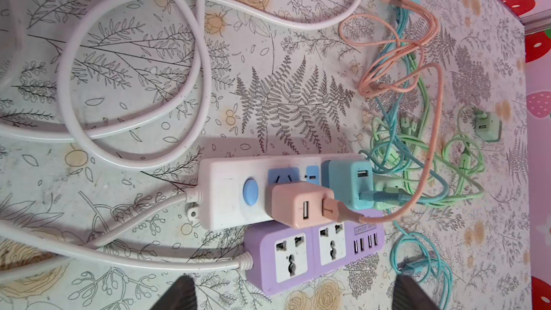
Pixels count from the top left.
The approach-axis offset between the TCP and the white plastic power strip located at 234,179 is 0.134 m.
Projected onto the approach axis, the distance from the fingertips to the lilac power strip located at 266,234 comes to 0.125 m.
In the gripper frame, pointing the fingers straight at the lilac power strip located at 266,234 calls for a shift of 0.023 m left and 0.106 m down.
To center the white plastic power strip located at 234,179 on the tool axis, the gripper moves 0.048 m left and 0.059 m down.
